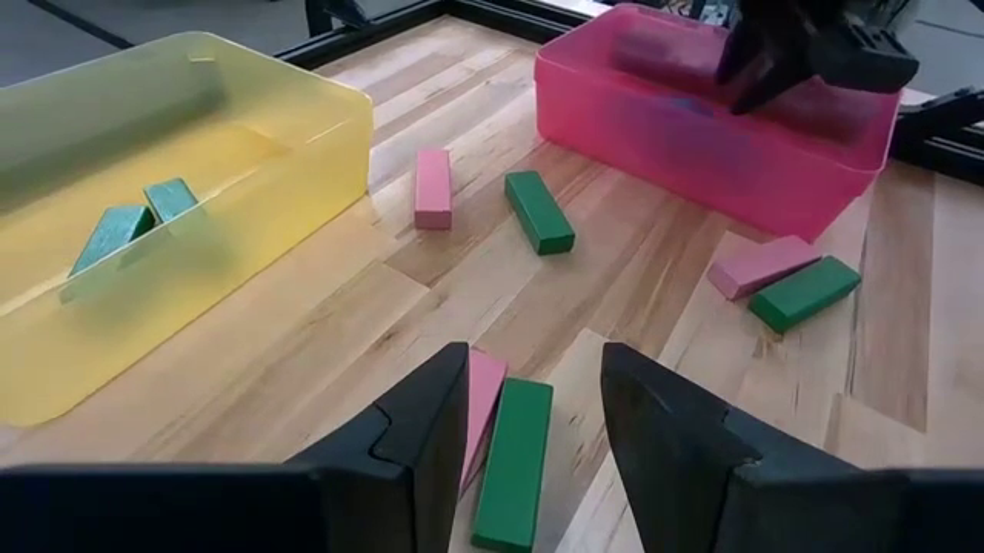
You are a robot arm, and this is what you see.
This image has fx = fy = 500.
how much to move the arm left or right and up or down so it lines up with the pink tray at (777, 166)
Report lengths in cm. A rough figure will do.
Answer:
17 cm right, 2 cm up
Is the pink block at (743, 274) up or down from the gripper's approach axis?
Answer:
down
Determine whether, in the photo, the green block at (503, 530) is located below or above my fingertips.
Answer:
below
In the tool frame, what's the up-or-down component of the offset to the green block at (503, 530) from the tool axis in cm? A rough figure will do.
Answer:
11 cm down
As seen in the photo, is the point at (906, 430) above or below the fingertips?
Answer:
below
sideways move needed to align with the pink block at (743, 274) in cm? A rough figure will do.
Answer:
14 cm right
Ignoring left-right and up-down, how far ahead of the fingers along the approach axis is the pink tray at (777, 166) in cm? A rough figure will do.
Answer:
24 cm
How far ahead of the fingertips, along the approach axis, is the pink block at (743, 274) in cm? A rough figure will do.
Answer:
20 cm
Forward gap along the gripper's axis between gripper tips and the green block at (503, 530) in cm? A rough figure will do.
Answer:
5 cm
